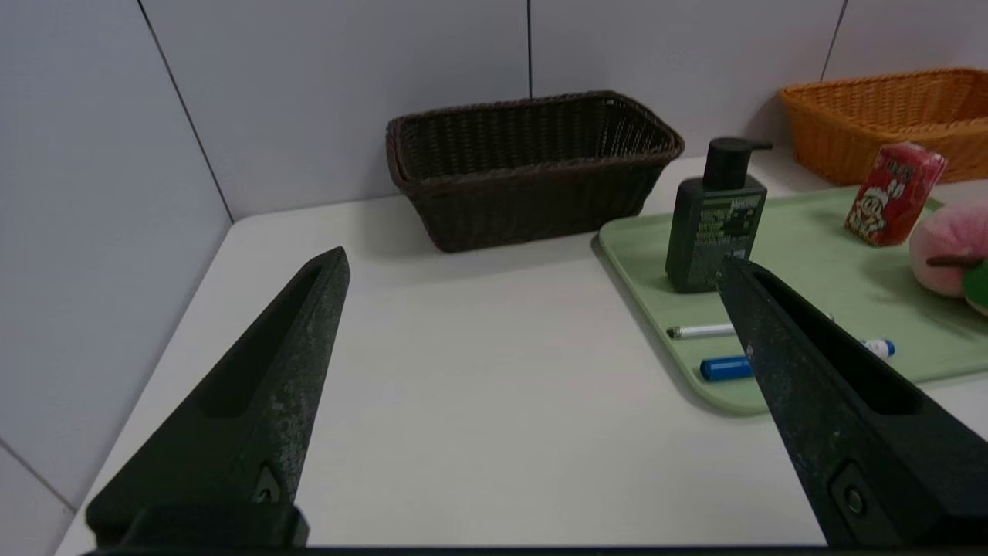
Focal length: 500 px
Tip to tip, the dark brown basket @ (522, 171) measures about 0.279m.
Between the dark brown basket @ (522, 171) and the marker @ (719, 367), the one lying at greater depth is the dark brown basket.
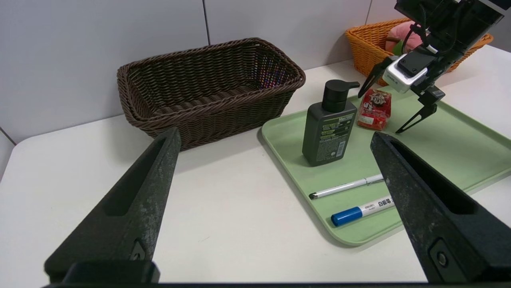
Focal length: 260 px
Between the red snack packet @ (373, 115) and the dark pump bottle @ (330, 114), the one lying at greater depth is the red snack packet.
